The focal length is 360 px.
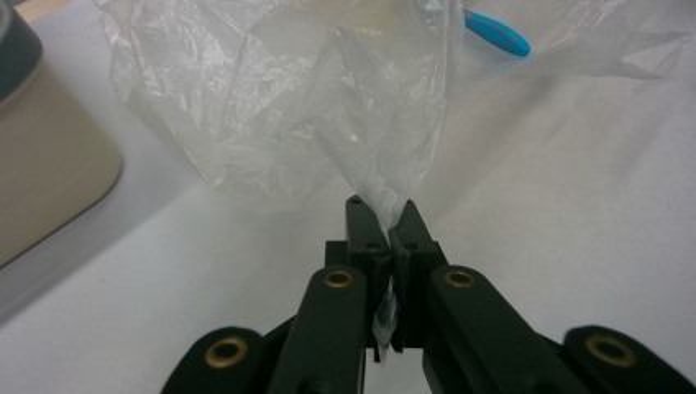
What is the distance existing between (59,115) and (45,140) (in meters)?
0.013

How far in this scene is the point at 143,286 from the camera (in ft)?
0.570

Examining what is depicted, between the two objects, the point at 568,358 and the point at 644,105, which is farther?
the point at 644,105

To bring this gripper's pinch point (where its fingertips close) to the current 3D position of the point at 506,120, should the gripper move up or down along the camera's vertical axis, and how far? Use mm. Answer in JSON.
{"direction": "up", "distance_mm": 52}

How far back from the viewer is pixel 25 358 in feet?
0.527

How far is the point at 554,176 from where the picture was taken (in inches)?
7.32

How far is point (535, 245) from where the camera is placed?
0.168 m

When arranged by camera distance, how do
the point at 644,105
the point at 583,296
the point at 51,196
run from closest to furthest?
the point at 583,296 < the point at 51,196 < the point at 644,105

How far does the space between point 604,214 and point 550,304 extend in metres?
0.058

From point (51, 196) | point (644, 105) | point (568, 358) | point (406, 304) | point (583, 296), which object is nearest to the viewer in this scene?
point (568, 358)

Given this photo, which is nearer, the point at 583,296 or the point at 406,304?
the point at 406,304

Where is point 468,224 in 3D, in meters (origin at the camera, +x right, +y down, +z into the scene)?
(0.060, 0.013, 0.176)

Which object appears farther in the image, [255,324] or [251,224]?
[251,224]

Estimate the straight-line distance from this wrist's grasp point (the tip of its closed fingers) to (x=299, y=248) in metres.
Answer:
0.074

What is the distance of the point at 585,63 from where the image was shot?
22.7cm

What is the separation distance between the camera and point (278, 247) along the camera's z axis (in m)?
0.178

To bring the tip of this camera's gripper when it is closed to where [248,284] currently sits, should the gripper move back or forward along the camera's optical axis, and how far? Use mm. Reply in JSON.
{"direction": "forward", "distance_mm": 56}

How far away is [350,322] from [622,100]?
23.4cm

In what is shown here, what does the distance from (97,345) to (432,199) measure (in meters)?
0.173

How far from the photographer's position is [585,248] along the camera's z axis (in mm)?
165

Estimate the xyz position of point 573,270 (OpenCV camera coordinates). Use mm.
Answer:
(102, 33, 160)

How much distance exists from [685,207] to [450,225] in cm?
11.3

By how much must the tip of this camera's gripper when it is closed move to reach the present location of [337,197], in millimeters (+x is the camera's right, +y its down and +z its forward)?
(-15, -7, 77)

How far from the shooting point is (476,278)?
72 millimetres

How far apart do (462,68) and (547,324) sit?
163 millimetres

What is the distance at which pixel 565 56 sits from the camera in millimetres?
231

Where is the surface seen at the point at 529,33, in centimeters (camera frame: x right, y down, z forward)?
(12.7, -11.4, 24.6)
